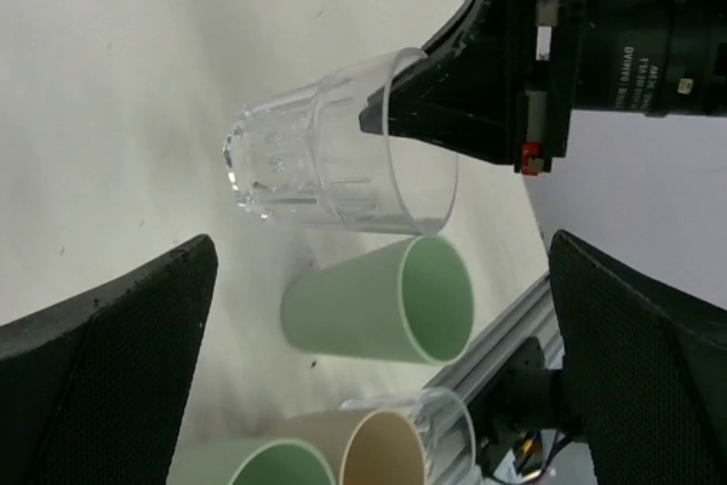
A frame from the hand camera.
The distance separating the mint-green cup seen at column 396, row 304 from the fingertips is 20.0 cm.
The along-axis distance from the fingertips to the tan cup seen at column 370, row 449 works out to 1.3 cm.
